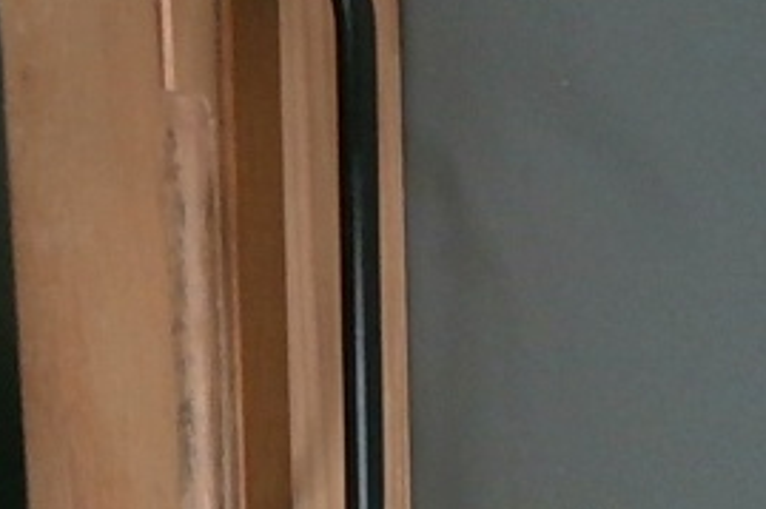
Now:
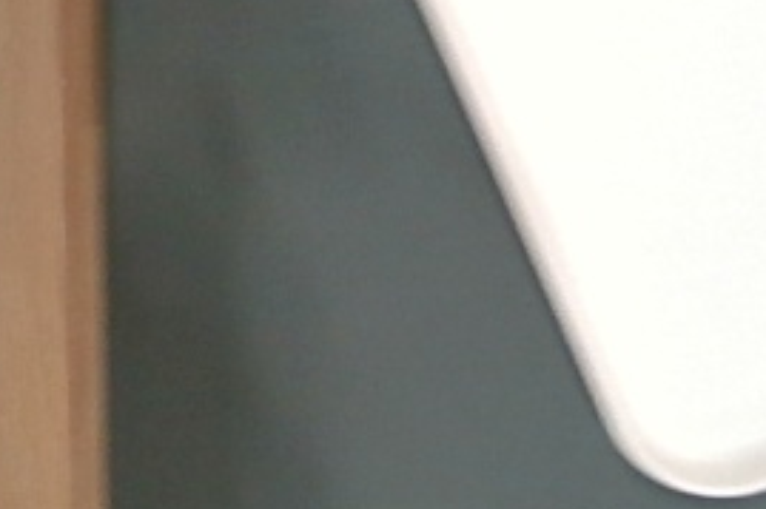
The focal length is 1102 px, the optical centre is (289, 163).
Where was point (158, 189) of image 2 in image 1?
[469, 113]
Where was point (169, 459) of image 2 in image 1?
[484, 394]
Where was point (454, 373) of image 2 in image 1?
out of view
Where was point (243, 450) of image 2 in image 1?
[565, 385]
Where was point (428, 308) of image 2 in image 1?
out of view
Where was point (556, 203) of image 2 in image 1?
out of view
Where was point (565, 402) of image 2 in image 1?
out of view
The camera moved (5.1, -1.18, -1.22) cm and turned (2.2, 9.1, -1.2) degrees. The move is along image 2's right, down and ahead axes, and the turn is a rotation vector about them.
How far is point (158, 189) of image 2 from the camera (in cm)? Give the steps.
Same point in image 1: (469, 113)
Lens distortion: small
Corrected for the turn = (469, 113) rotated by (-2.2, -9.1, 1.2) degrees = (293, 158)
Disparity in x = 293 - 158 = 135 px
Pixels from centre = 293 - 289 = 4 px
Depth = (focal length × move right - pixels from centre × move ahead) / disparity = (1102 × 5.1 - 4 × (-1.22)) / 135 = (5620.2 - (-4.88)) / 135 = 5625.08 / 135 = 41.7 cm
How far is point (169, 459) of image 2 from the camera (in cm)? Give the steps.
Same point in image 1: (484, 394)
Lens distortion: small
Corrected for the turn = (484, 394) rotated by (-2.2, -9.1, 1.2) degrees = (303, 437)
Disparity in x = 303 - 169 = 134 px
Pixels from centre = 303 - 289 = 14 px
Depth = (focal length × move right - pixels from centre × move ahead) / disparity = (1102 × 5.1 - 14 × (-1.22)) / 134 = (5620.2 - (-17.08)) / 134 = 5637.28 / 134 = 42.1 cm
